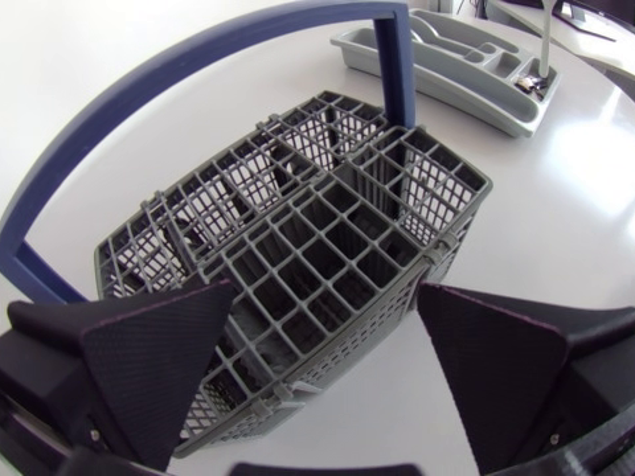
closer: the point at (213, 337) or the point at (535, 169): the point at (213, 337)
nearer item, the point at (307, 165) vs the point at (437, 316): the point at (437, 316)
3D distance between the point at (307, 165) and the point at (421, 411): 0.196 m
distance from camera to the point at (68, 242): 0.349 m
